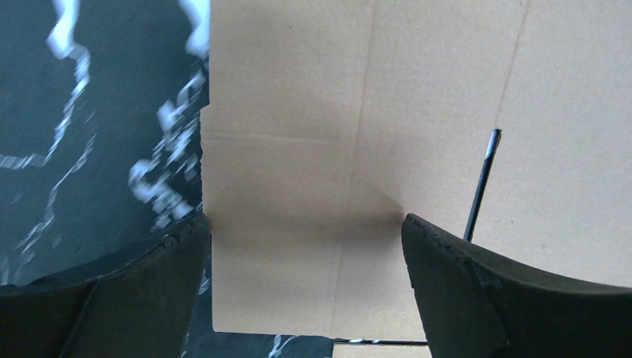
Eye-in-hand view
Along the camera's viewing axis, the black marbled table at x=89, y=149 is 137 mm out.
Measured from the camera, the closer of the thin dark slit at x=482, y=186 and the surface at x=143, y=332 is the surface at x=143, y=332.
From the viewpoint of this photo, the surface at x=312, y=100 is 133 mm away.
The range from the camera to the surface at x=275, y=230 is 149 mm.
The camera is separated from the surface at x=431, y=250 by 114 mm.
